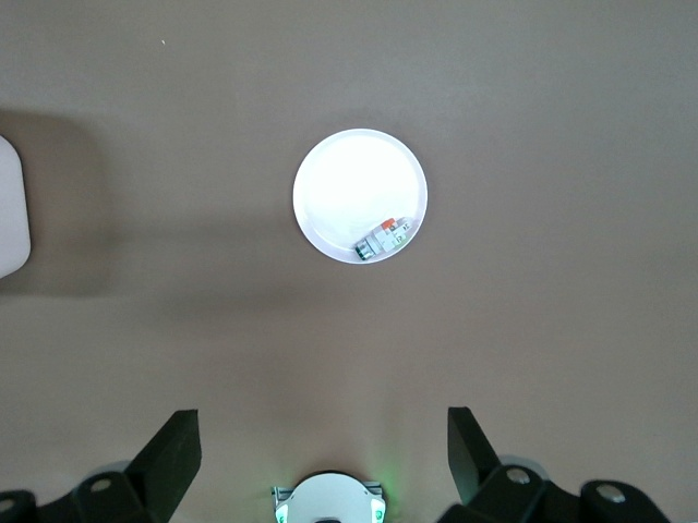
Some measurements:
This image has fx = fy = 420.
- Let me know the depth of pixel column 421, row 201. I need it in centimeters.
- 58.8 centimeters.
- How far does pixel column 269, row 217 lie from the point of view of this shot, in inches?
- 23.6 inches.
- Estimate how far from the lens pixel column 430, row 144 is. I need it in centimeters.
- 58.0 centimeters.
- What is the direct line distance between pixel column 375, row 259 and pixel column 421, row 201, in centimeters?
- 10.4 centimeters.
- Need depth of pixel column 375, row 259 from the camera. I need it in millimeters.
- 598 millimeters.
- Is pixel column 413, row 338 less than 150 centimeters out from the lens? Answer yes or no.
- Yes.
